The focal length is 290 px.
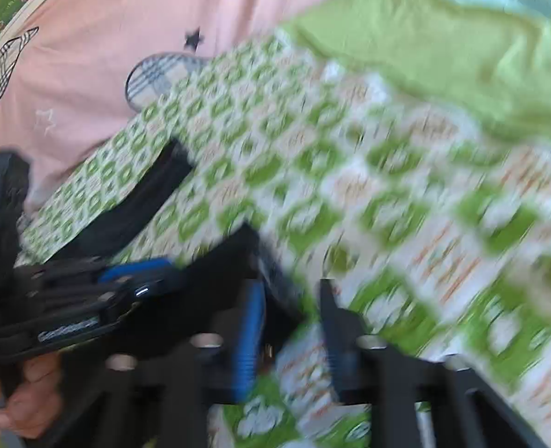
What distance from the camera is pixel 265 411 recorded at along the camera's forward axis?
4.91 inches

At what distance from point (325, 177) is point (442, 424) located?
184mm

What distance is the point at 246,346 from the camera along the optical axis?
0.266 feet

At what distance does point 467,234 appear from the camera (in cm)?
12.6

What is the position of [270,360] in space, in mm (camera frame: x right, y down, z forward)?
(-3, 74, 142)

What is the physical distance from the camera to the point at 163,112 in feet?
1.49

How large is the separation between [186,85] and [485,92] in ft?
1.53

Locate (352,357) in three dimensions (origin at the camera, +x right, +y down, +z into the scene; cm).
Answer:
(2.2, 4.0, 7.5)

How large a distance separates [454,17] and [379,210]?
16.19 inches

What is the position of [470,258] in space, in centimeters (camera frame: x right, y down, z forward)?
(9.7, 1.8, 11.7)

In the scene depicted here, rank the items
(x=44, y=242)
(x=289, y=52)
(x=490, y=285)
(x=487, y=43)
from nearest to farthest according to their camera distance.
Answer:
(x=490, y=285)
(x=487, y=43)
(x=289, y=52)
(x=44, y=242)

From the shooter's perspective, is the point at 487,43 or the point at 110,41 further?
the point at 110,41

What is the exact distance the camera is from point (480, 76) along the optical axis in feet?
0.62

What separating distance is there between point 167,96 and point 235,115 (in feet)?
0.69

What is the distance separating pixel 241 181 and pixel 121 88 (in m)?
0.41

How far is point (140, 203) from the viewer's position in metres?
0.35

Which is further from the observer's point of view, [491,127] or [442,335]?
[491,127]

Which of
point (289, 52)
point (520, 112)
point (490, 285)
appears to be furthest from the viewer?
point (289, 52)

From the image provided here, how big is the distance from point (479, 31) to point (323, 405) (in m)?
0.44

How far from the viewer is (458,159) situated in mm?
159

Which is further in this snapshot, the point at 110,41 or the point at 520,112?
the point at 110,41

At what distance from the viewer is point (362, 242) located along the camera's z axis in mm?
159

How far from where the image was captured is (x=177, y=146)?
0.35m
